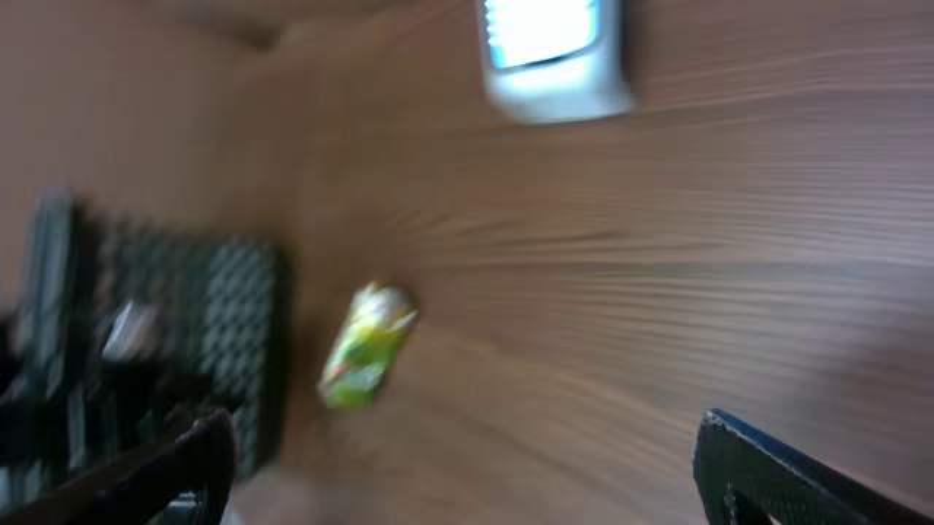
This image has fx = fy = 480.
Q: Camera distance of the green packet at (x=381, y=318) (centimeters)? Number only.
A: 49.3
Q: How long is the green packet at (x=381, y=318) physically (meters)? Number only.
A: 0.148
